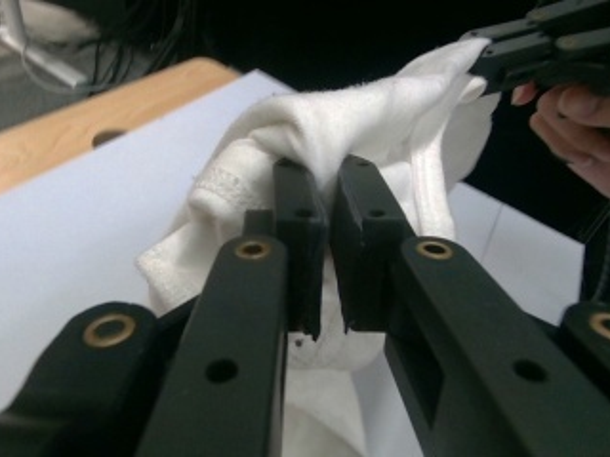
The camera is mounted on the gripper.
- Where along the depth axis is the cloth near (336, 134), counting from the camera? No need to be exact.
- 12cm
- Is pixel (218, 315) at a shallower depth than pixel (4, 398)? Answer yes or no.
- yes
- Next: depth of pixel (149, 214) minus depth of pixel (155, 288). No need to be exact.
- 24cm
